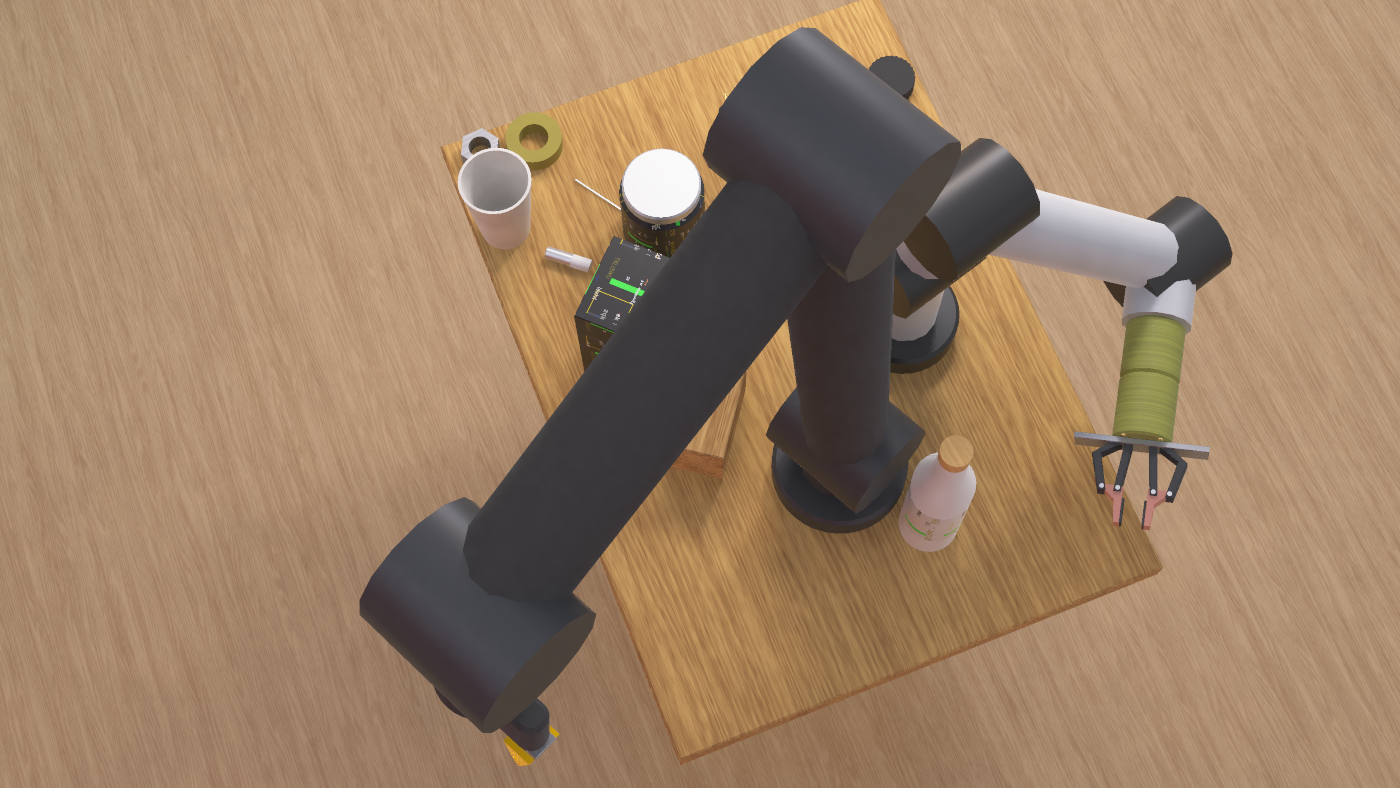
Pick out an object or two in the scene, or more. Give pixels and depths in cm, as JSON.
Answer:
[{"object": "bottle", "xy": [938, 496], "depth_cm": 169.5}, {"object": "battery", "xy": [568, 259], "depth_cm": 194.0}]

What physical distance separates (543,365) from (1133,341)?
1.970 feet

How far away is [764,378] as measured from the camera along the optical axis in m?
1.906

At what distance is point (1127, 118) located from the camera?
2692 millimetres

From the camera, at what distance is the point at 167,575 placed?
246.3 cm

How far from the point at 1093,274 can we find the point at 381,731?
1170 mm

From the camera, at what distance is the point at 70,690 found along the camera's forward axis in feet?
7.908

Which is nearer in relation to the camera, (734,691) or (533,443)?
(533,443)

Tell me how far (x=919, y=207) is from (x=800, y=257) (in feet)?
0.274

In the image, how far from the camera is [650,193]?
6.111 ft

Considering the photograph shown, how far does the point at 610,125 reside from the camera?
6.594 feet

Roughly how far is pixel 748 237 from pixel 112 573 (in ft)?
5.414

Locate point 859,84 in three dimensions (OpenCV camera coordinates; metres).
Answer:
(0.092, -0.179, 1.058)

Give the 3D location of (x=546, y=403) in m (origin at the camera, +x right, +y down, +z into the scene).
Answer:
(-0.159, 0.010, 1.898)

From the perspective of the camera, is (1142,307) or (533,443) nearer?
(533,443)

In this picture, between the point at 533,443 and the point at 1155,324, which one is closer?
the point at 533,443

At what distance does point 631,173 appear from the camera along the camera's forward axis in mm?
1871

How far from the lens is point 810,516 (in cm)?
182.1
